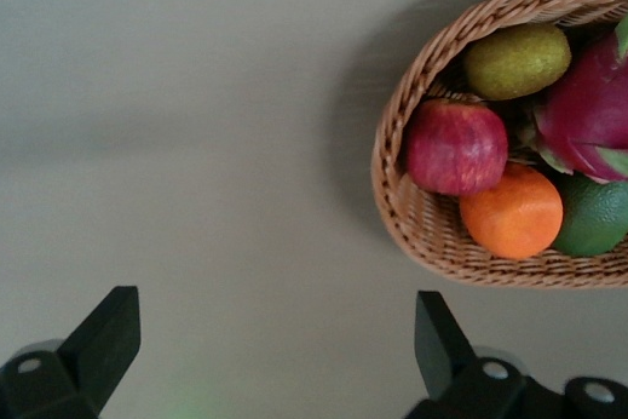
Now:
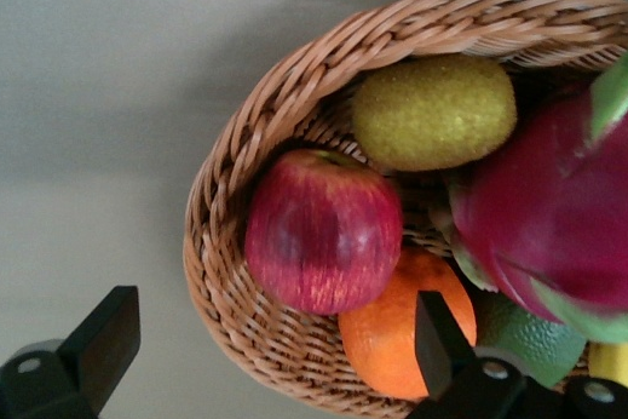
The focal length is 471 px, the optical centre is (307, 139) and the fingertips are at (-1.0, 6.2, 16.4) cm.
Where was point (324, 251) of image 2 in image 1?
[468, 150]
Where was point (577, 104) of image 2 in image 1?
[608, 41]
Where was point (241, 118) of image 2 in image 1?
[410, 76]
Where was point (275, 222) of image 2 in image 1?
[433, 138]
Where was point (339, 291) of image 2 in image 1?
[478, 175]
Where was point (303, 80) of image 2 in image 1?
[445, 50]
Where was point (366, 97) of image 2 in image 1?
[477, 56]
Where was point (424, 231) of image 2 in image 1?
[511, 152]
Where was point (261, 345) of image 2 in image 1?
[418, 235]
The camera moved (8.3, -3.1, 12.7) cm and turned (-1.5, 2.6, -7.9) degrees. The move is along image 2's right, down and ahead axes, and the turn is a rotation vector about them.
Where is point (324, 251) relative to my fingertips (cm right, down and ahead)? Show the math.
Match in image 1: (468, 150)
Lens distortion: small
Without the rotation = (468, 150) rotated by (1.5, -2.6, 7.9) degrees = (442, 158)
Disparity in x = 442 − 324 = 118 px
Pixels from centre = 442 − 307 = 135 px
Depth = (focal length × move right − pixels from centre × move ahead) / disparity = (471 × 8.3 − 135 × 12.7) / 118 = (3909.3 − 1714.5) / 118 = 2194.8 / 118 = 18.6 cm
Right of the camera = (x − centre x) × depth / focal length = (324 − 307) × 18.6 / 471 = 0.7 cm
Down from the camera = (y − centre y) × depth / focal length = (251 − 139) × 18.6 / 471 = 4.4 cm
Offset = (right, down, depth) − fingertips = (0.7, 4.4, 18.6) − (-1.0, 6.2, 16.4) = (1.7, -1.8, 2.2) cm
Is that point where the fingertips would close? no
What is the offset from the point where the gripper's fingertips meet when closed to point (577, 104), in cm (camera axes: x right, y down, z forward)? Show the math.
Match in image 1: (608, 41)
Lens distortion: small
Without the rotation = (608, 41) rotated by (1.5, -2.6, 7.9) degrees = (591, 71)
Disparity in y = 71 − 104 = -33 px
Pixels from centre = 71 − 139 = -68 px
Depth = (focal length × move down − pixels from centre × move ahead) / disparity = (471 × (-3.1) − (-68) × 12.7) / (-33) = (-1460.1 − (-863.6)) / (-33) = -596.5 / (-33) = 18.1 cm
Right of the camera = (x − centre x) × depth / focal length = (577 − 307) × 18.1 / 471 = 10.4 cm
Down from the camera = (y − centre y) × depth / focal length = (104 − 139) × 18.1 / 471 = -1.3 cm
Offset = (right, down, depth) − fingertips = (10.4, -1.3, 18.1) − (-1.0, 6.2, 16.4) = (11.4, -7.5, 1.7) cm
Is that point where the fingertips would close? no
